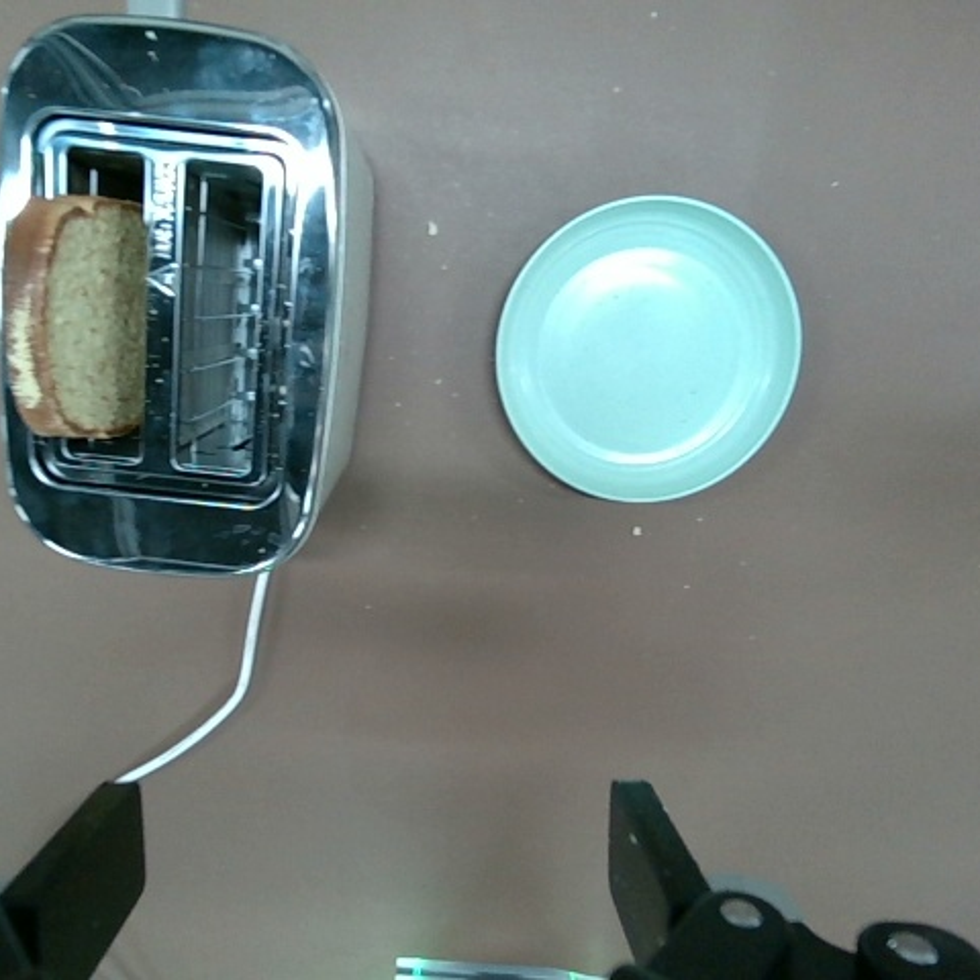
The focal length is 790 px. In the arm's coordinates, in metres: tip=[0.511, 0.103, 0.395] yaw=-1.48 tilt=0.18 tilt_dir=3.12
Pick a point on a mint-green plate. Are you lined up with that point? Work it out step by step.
Mint-green plate: at (648, 346)
Spot straight below the gripper: (425, 435)
Offset right in the image: about 0.151 m
Offset up in the image: about 0.059 m
Image right, in the arm's axes = (cos(yaw), sin(yaw)) = (cos(-1.48), sin(-1.48)) = (0.091, -0.996)
Image up, in the arm's axes = (-sin(yaw), cos(yaw)) = (0.996, 0.091)
Move = offset right * image right + offset up * image up = 0.151 * (0.091, -0.996) + 0.059 * (0.996, 0.091) = (0.073, -0.145) m
New position = tip + move = (0.511, 0.103) + (0.073, -0.145) = (0.584, -0.042) m
Length of the move = sqrt(0.073^2 + (-0.145)^2) = 0.162 m
Lined up (within 0.02 m)? 0.162 >= 0.02, so no
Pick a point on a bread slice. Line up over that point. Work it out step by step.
Bread slice: at (76, 250)
Spot straight below the gripper: (425, 435)
Offset right in the image: about -0.137 m
Offset up in the image: about 0.120 m
Image right, in the arm's axes = (cos(yaw), sin(yaw)) = (cos(-1.48), sin(-1.48)) = (0.091, -0.996)
Image up, in the arm's axes = (-sin(yaw), cos(yaw)) = (0.996, 0.091)
Move = offset right * image right + offset up * image up = -0.137 * (0.091, -0.996) + 0.120 * (0.996, 0.091) = (0.107, 0.147) m
New position = tip + move = (0.511, 0.103) + (0.107, 0.147) = (0.618, 0.250) m
Length of the move = sqrt(0.107^2 + 0.147^2) = 0.182 m
Lined up before the move (within 0.02 m)? 0.182 >= 0.02, so no
